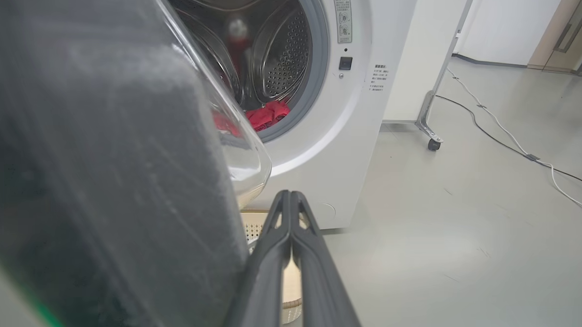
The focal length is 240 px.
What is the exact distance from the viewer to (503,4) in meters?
2.071

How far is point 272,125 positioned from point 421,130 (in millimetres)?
915

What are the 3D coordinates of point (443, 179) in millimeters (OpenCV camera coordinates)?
(556, 57, 884)

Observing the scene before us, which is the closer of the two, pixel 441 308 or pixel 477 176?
pixel 441 308

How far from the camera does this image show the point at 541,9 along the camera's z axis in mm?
2117

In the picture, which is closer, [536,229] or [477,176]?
[536,229]

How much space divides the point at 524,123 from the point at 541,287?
1185 mm

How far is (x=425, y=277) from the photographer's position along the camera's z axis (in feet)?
1.895

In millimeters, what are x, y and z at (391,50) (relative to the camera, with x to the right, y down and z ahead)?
(156, -176, 366)

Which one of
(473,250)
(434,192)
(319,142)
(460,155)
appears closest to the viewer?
(319,142)

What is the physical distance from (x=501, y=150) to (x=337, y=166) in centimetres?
103.2

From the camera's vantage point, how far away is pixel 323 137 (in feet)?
1.520

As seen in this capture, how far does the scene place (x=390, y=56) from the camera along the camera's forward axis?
1.222ft

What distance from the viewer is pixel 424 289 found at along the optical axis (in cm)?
55.4

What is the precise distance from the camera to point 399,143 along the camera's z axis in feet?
3.481

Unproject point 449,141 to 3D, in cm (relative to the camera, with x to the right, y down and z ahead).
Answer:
(73.3, -10.4, 111.4)

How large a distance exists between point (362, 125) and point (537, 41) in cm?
322.3

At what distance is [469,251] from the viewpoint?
0.643m

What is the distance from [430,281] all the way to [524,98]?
75.69 inches

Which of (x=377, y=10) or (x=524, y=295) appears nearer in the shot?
(x=377, y=10)

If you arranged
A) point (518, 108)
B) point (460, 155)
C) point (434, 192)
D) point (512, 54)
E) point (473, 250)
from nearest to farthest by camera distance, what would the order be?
point (473, 250) < point (434, 192) < point (460, 155) < point (518, 108) < point (512, 54)

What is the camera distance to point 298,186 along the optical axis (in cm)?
51.5

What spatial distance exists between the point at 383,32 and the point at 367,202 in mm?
532
